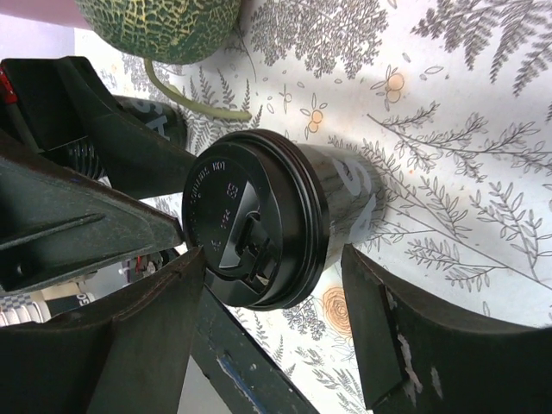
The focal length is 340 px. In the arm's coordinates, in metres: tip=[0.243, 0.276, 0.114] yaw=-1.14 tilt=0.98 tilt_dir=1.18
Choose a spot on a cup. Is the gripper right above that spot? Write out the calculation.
Cup: at (259, 228)
Going straight down, the gripper lands at: (273, 254)
Gap right in the image ≈ -0.005 m
Gap up in the image ≈ 0.011 m
Image right, in the arm's axes = (cos(yaw), sin(yaw)) = (cos(-1.14), sin(-1.14)) = (0.418, -0.909)
Image up, in the arm's axes = (-sin(yaw), cos(yaw)) = (0.909, 0.418)
Move = gap right · image right + gap up · image up = -0.005 · (0.418, -0.909) + 0.011 · (0.909, 0.418) = (0.008, 0.009) m
New position = tip + move = (0.243, 0.276) + (0.008, 0.009) = (0.251, 0.285) m
Distance to move = √(0.008² + 0.009²) = 0.012 m
Lined up (within 0.02 m)? 0.012 < 0.02, so yes
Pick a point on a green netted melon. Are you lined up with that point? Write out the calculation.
Green netted melon: at (155, 26)
Going straight down, the gripper lands at: (273, 254)
Gap right in the image ≈ -0.116 m
Gap up in the image ≈ 0.119 m
Image right, in the arm's axes = (cos(yaw), sin(yaw)) = (cos(-1.14), sin(-1.14)) = (0.418, -0.909)
Image up, in the arm's axes = (-sin(yaw), cos(yaw)) = (0.909, 0.418)
Move = gap right · image right + gap up · image up = -0.116 · (0.418, -0.909) + 0.119 · (0.909, 0.418) = (0.060, 0.155) m
New position = tip + move = (0.243, 0.276) + (0.060, 0.155) = (0.303, 0.431) m
Distance to move = √(0.060² + 0.155²) = 0.166 m
Lined up (within 0.02 m)? 0.166 ≥ 0.02, so no
